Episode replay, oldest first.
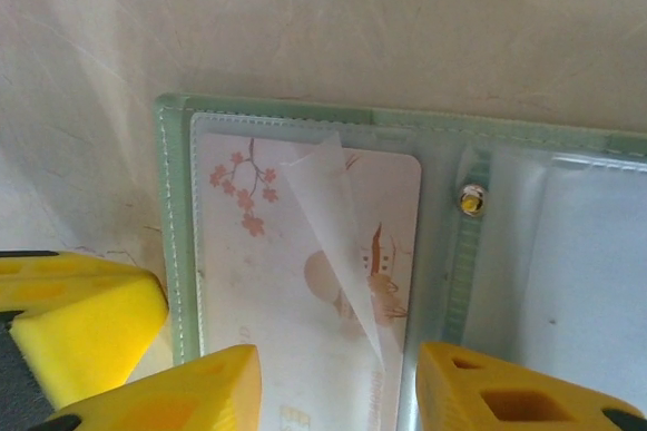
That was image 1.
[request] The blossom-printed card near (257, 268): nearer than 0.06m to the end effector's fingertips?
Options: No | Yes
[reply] Yes
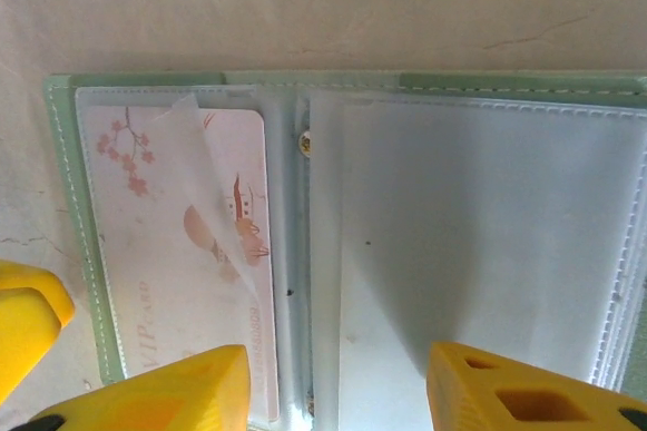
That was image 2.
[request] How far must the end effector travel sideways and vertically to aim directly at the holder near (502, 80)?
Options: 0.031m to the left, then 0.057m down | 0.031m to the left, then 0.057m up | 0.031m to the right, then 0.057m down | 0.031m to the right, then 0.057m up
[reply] 0.031m to the right, then 0.057m up
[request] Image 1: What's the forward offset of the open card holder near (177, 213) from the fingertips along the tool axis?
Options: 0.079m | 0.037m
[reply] 0.037m
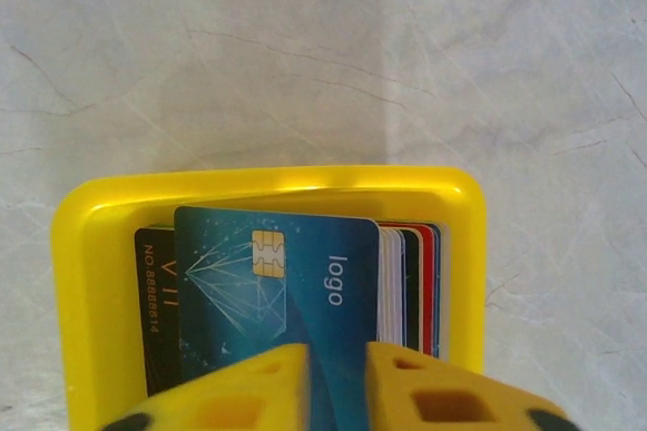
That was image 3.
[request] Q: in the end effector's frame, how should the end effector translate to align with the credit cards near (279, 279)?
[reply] 0.012m to the left, then 0.016m up
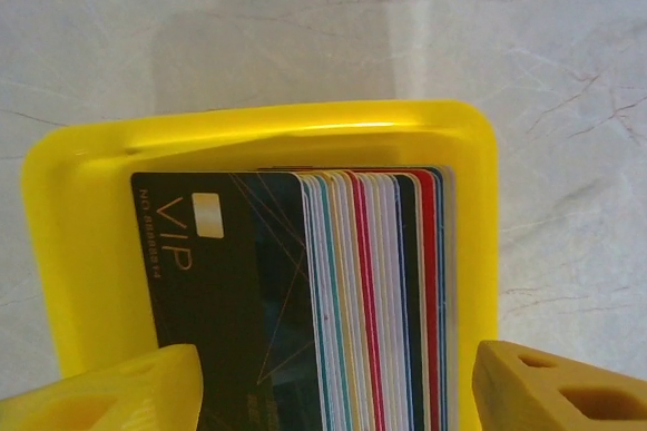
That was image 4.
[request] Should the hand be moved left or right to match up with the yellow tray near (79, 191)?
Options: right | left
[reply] left
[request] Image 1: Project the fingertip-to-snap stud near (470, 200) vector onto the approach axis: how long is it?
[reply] 0.006m
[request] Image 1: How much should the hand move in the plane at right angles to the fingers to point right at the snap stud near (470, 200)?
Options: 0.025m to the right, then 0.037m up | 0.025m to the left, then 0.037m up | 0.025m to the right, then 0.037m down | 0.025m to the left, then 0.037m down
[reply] 0.025m to the right, then 0.037m up
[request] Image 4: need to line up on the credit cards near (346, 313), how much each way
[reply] 0.002m to the right, then 0.010m up
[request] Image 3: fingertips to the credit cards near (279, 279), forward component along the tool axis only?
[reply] 0.010m
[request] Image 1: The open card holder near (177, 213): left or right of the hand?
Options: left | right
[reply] left
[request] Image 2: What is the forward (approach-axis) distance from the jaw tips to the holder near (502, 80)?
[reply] 0.015m
